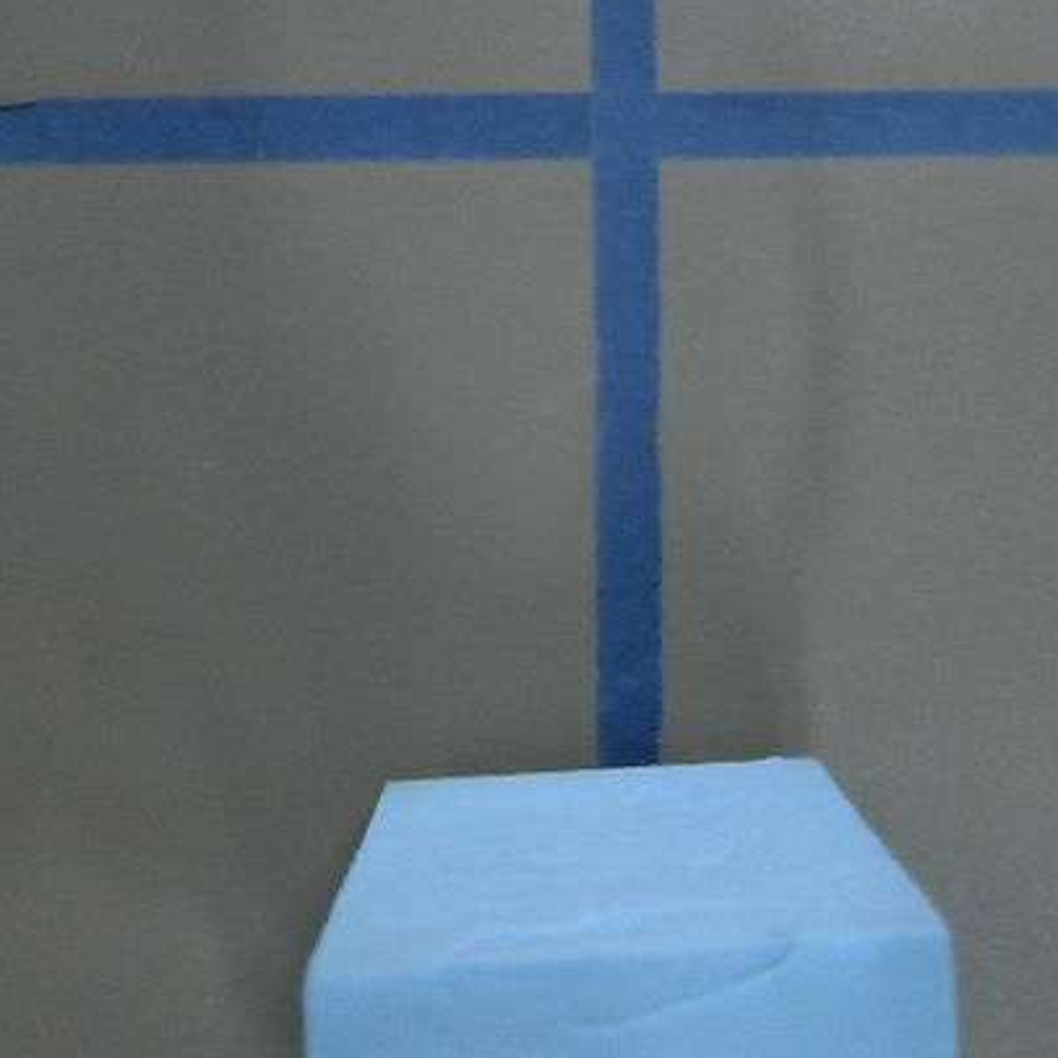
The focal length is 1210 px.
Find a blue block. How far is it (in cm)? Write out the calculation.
Location: (712, 908)
Endpoints: (334, 908), (931, 908)
Apparent size = 931 - 334 = 597 px
True size: about 6.3 cm
Distance = focal length * true size / apparent size = 1210 * 6.3 / 597 = 12.8 cm
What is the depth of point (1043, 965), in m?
0.181
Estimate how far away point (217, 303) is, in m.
0.183
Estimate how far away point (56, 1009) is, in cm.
18.1
